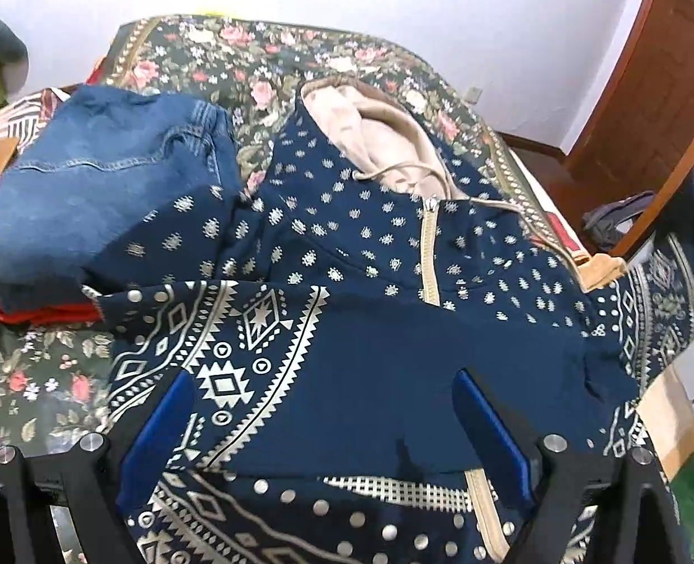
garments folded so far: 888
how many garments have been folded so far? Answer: 888 garments
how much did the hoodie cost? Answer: Can't tell the price from a photo.
farther from camera: the spot at (244, 231) or the spot at (223, 57)? Answer: the spot at (223, 57)
Guess how far the navy patterned zip hoodie at (379, 274) is from the lens. No need to be exact. Answer: approximately 27 cm
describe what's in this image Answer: Two gripper fingers with blue pads are over a navy patterned hoodie on a floral bedspread, with folded denim to the left and a brown door in the background.
From the camera's viewpoint, is the spot at (318, 1) closer in than the spot at (336, 388)? Answer yes or no. Answer: no
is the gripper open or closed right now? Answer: It's open
